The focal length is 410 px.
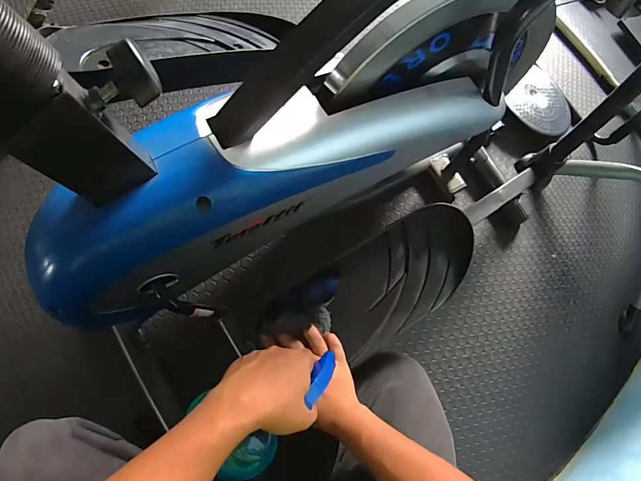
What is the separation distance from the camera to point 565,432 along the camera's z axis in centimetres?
73.0

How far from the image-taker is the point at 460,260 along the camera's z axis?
595mm

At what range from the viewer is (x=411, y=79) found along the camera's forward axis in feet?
1.496

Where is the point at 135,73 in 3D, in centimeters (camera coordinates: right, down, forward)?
(-11.8, -11.0, 23.1)

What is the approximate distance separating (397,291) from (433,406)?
0.178 metres

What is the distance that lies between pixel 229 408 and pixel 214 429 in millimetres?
21

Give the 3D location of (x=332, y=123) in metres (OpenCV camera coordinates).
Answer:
(0.012, -0.118, 0.406)

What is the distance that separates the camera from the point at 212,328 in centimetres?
66.9

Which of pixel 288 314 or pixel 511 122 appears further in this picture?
pixel 511 122

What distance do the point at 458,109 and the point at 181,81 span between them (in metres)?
0.336

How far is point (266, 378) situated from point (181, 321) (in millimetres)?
389

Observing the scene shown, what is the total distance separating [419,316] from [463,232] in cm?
14.3

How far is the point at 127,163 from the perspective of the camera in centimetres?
30.7

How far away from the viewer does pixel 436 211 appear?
59.5 centimetres

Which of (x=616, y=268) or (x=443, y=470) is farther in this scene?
(x=616, y=268)

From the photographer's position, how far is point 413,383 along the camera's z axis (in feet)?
1.838

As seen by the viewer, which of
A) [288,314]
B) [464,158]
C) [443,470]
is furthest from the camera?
[464,158]

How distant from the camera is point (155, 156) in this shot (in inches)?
13.59

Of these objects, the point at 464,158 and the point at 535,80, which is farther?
the point at 535,80

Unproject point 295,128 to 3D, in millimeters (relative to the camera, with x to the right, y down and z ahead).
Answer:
(-23, -109, 387)

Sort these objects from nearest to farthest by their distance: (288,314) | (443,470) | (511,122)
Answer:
(443,470), (288,314), (511,122)

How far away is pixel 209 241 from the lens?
427 mm

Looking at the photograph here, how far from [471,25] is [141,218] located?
0.434 meters
